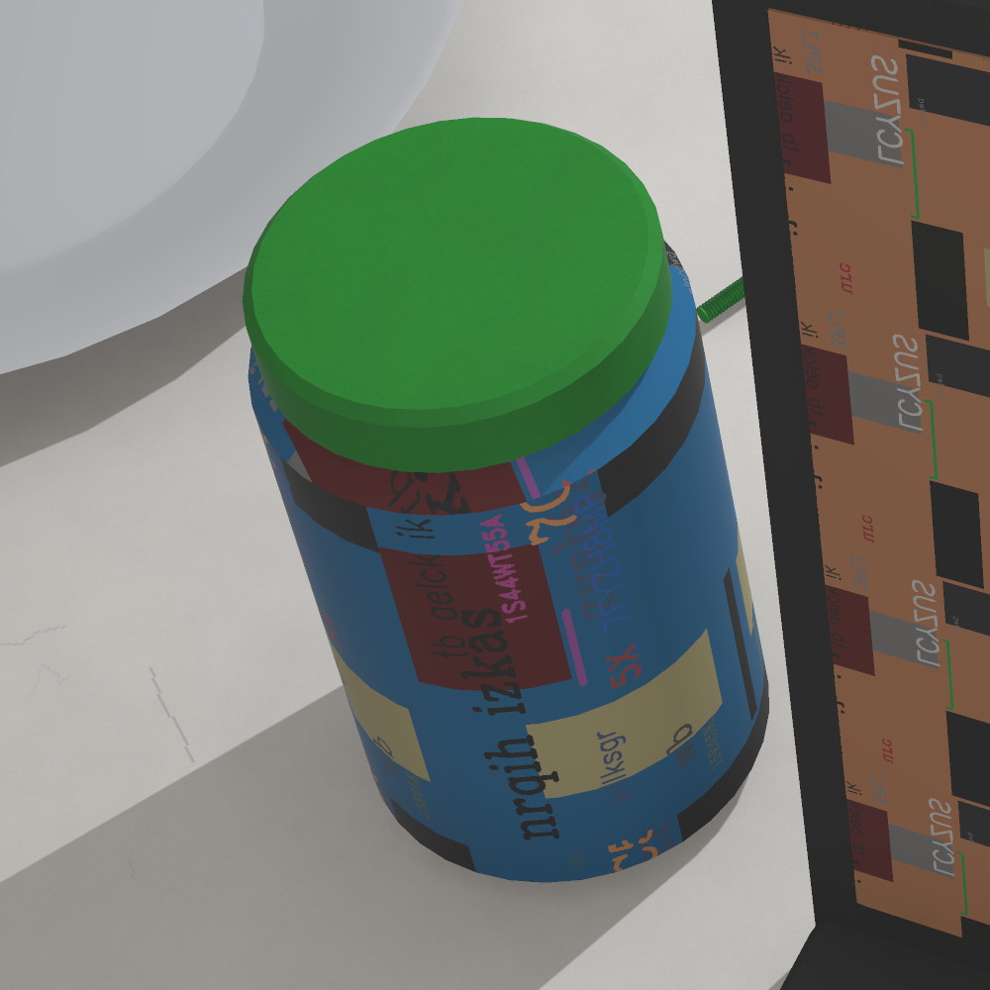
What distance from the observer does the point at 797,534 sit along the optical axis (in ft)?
2.012

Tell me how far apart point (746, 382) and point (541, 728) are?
13.7 cm

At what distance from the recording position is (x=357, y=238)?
2.113 ft

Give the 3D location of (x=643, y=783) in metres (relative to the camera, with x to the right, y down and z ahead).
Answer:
(0.026, 0.051, 0.688)

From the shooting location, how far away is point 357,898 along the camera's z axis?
2.351 ft

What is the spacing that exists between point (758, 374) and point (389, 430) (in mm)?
63

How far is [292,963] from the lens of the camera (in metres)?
0.710

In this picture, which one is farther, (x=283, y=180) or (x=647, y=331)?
(x=283, y=180)

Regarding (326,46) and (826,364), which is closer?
(826,364)

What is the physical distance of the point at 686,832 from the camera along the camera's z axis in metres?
0.704

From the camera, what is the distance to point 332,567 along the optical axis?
656 millimetres

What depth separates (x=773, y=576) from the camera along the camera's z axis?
0.750 meters

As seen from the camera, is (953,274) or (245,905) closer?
(953,274)

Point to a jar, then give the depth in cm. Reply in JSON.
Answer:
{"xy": [510, 495], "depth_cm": 62.6}

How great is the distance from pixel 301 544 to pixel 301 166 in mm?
175

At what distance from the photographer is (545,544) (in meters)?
0.635

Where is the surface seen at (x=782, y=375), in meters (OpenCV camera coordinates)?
(0.043, -0.018, 0.589)

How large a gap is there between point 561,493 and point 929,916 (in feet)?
0.337
